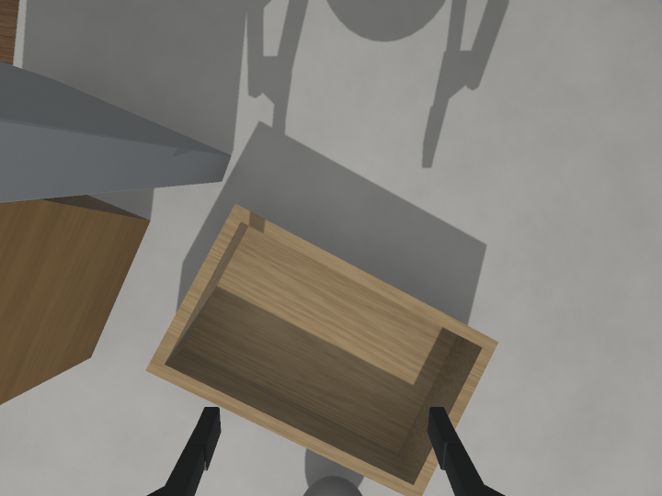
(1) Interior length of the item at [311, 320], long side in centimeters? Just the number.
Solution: 15.4
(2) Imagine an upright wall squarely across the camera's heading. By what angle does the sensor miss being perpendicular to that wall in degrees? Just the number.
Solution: 5
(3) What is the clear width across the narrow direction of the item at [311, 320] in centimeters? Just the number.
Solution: 8.7
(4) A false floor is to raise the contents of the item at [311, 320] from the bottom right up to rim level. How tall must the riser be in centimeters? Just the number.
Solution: 3.5
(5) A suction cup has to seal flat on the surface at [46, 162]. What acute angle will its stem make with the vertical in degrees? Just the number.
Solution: 90
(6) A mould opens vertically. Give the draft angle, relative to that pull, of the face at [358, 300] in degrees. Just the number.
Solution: 90
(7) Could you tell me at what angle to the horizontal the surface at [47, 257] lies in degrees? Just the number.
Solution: 90
